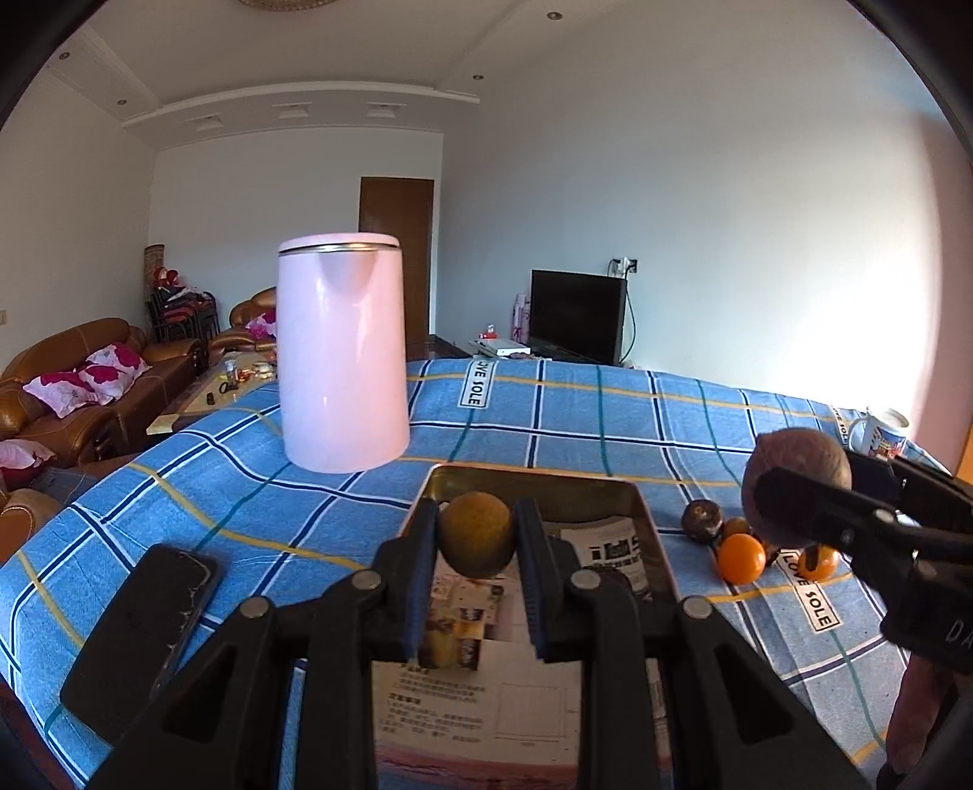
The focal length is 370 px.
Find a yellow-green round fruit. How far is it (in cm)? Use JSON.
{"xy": [476, 533], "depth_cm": 10.4}
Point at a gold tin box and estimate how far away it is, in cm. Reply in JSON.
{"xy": [645, 517], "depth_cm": 21.5}
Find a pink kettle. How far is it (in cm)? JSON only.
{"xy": [342, 359], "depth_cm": 30.1}
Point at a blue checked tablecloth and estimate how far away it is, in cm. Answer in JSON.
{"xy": [578, 420], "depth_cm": 43.1}
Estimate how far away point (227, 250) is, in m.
3.069
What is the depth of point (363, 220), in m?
3.704
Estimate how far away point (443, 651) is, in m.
0.142
